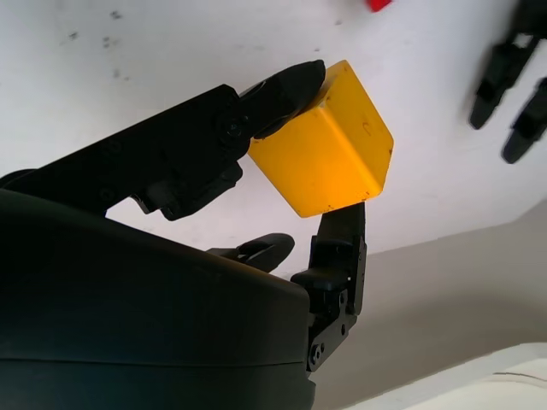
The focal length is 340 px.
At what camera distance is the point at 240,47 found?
0.823ft

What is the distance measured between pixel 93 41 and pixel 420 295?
97.1 cm

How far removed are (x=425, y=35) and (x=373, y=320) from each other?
0.781m

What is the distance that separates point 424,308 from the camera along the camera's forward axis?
944 mm

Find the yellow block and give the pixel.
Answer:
(329,145)

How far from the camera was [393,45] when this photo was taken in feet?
0.947

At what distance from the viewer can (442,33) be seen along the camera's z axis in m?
0.294

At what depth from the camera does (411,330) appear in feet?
2.982

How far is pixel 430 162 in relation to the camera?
0.473 metres

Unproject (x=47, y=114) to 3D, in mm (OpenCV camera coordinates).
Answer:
(-177, -69, 252)

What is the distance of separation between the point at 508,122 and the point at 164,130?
49.5 cm

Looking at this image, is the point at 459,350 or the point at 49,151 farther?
the point at 459,350

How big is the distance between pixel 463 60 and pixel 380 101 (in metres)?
0.087

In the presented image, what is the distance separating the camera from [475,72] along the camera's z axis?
1.130ft

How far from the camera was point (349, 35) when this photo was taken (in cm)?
26.8

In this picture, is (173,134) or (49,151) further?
(49,151)

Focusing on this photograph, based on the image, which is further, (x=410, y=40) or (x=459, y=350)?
(x=459, y=350)

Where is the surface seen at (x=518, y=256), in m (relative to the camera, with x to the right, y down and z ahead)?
(0.647, 0.139, 0.906)
